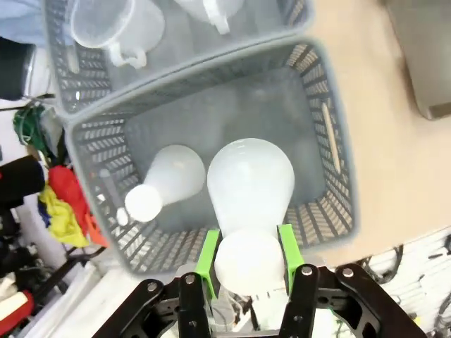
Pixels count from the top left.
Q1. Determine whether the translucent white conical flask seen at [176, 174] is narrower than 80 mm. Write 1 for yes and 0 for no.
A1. 1

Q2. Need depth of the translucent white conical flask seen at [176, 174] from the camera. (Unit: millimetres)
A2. 319 mm.

